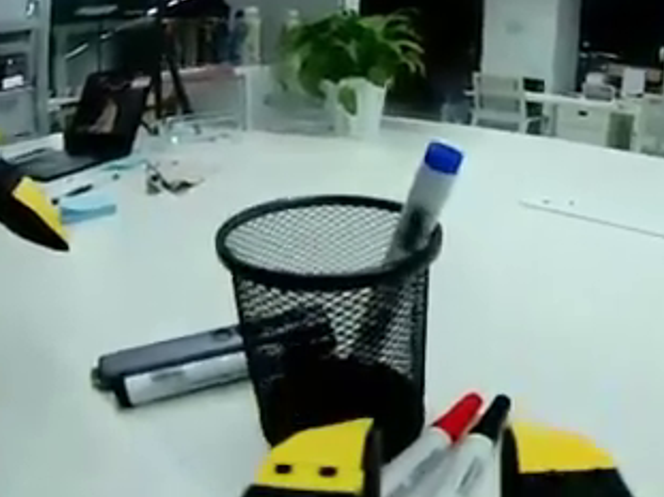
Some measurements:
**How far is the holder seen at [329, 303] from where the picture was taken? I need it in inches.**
That's 5.7 inches.

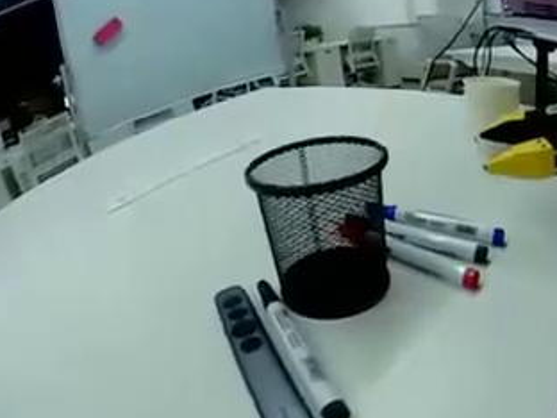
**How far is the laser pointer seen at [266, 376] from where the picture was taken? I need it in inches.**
That's 7.7 inches.

